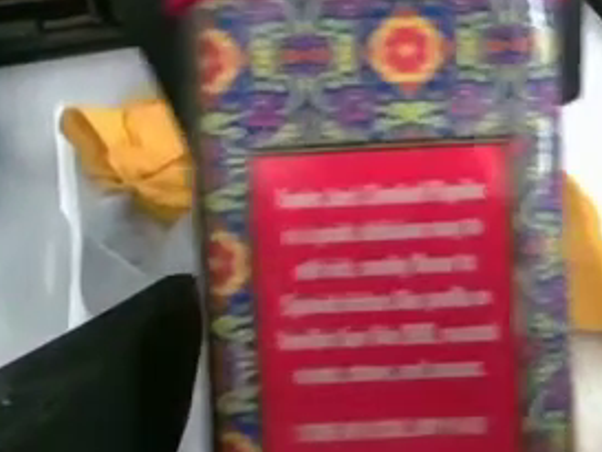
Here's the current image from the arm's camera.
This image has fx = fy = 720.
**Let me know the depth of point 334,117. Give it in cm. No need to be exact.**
Approx. 8cm.

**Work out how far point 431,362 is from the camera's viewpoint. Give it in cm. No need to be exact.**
Approx. 8cm.

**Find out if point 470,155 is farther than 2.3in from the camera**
Yes.

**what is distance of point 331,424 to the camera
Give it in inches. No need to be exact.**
Approx. 3in.

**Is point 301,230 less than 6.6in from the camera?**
Yes.

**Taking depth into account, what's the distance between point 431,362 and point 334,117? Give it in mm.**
Approx. 30mm.

